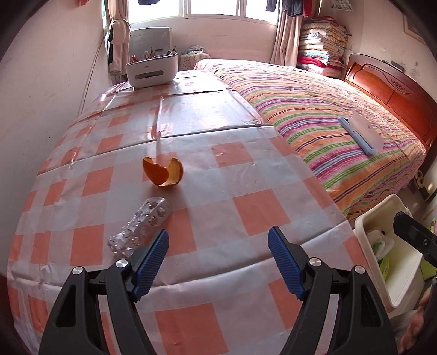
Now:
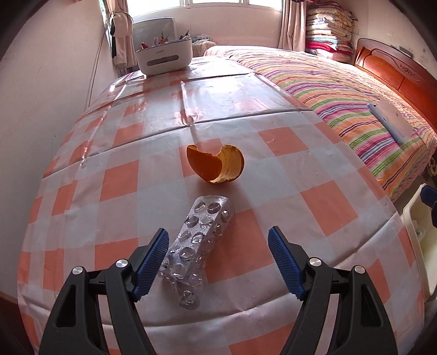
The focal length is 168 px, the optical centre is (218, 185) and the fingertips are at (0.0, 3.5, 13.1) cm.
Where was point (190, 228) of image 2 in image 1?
[136, 218]
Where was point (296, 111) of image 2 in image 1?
[254, 127]
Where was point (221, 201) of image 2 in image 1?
[159, 201]
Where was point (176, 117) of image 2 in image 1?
[148, 131]
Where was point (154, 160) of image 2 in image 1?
[125, 167]
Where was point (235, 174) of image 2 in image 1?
[175, 181]
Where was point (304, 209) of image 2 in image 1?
[233, 212]
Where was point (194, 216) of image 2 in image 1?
[140, 210]
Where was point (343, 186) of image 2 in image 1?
[281, 194]
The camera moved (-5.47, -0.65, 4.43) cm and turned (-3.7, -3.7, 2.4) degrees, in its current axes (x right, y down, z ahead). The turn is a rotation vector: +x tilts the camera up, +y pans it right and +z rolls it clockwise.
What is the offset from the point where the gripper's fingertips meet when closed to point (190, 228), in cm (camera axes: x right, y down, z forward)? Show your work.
In image 1: (136, 218)
Lens distortion: too large to triangulate
Depth by eye ≈ 12.8 cm
Right of the camera = (x - centre x) * depth / focal length = (190 - 218) * 12.8 / 168 = -2.1 cm
Down from the camera = (y - centre y) * depth / focal length = (228 - 185) * 12.8 / 168 = 3.3 cm
Offset = (right, down, depth) - fingertips = (-2.1, 3.3, 12.8) - (0.0, 3.5, 13.1) = (-2.1, -0.2, -0.3) cm
Is that point where the fingertips would close? maybe
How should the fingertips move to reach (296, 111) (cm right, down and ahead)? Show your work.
In image 1: (254, 127)
Lens distortion: too large to triangulate
Depth by eye ≈ 26.9 cm
Right of the camera ≈ 14.6 cm
Down from the camera ≈ -13.9 cm
Offset = (right, down, depth) - fingertips = (14.6, -13.9, 26.9) - (0.0, 3.5, 13.1) = (14.6, -17.4, 13.8) cm
Is that point where the fingertips would close? no
